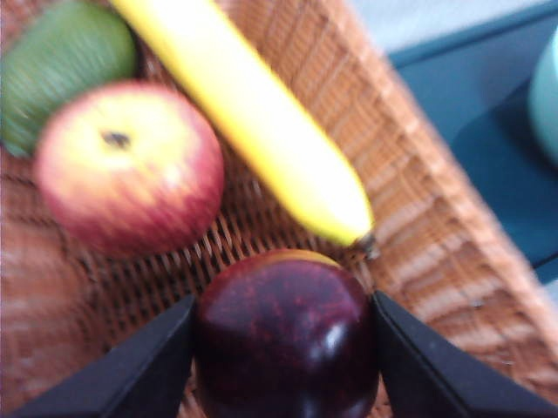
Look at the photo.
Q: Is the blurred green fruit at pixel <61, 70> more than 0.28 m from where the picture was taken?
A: No.
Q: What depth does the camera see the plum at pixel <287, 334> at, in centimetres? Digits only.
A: 9.7
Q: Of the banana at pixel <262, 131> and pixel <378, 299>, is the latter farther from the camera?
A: No.
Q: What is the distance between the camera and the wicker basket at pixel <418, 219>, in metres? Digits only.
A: 0.170
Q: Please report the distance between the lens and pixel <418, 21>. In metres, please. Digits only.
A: 0.277
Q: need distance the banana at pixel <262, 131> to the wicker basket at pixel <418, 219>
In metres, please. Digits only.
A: 0.078
